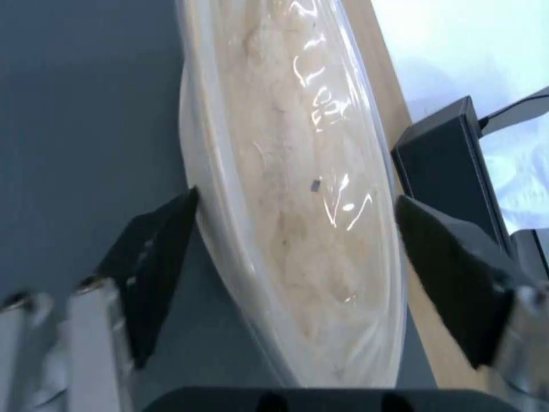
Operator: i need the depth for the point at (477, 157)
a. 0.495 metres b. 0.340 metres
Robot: b.
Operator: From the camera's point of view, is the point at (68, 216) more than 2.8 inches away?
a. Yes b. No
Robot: a.
